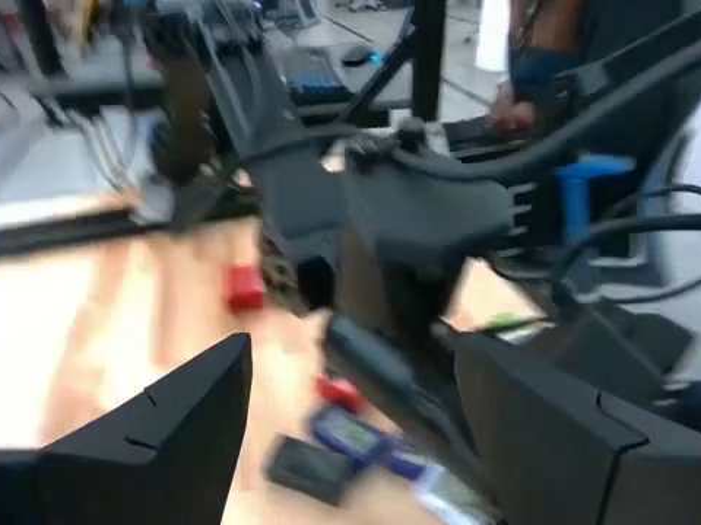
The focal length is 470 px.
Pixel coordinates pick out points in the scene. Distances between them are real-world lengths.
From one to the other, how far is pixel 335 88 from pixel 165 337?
0.631 m

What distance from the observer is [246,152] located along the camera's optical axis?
0.294 meters

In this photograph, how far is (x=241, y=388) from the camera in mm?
93

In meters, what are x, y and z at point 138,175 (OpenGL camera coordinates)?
(-0.373, 0.153, -0.802)

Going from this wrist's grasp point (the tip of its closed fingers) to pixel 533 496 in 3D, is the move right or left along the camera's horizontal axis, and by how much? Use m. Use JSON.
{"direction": "right", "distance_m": 0.028}

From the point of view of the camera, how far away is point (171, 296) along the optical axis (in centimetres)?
55.7

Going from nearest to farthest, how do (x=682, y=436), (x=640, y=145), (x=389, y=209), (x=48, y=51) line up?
(x=682, y=436), (x=389, y=209), (x=48, y=51), (x=640, y=145)

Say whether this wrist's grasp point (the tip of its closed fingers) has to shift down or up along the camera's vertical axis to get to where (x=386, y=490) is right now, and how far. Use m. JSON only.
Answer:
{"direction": "down", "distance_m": 0.151}

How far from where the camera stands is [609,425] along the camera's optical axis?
2.62 inches

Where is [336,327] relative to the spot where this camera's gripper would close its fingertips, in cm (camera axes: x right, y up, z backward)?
(-0.9, -1.3, -13.2)

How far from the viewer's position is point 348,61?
118.1 cm

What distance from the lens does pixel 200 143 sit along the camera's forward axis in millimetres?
608

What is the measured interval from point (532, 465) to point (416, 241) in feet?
0.350

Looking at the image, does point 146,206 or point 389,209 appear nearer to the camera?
point 389,209

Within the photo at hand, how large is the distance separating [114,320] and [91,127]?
30.52 inches

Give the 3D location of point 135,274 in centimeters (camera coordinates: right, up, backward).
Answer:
(-28.2, -1.6, -59.7)

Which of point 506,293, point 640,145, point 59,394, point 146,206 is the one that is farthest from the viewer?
point 640,145

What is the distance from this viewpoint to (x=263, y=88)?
31.4 centimetres

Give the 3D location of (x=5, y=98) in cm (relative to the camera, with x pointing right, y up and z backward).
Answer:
(-340.0, 162.1, -437.8)

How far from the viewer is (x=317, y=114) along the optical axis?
0.930 metres

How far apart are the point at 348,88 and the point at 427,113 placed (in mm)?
294

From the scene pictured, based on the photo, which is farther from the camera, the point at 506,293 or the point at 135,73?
the point at 135,73

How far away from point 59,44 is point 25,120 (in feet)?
12.961

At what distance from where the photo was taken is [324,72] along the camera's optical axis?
1.035 meters

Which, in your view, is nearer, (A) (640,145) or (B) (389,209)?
(B) (389,209)

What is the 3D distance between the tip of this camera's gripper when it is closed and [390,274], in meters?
0.084

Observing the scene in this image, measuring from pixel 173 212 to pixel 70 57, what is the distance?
0.559 m
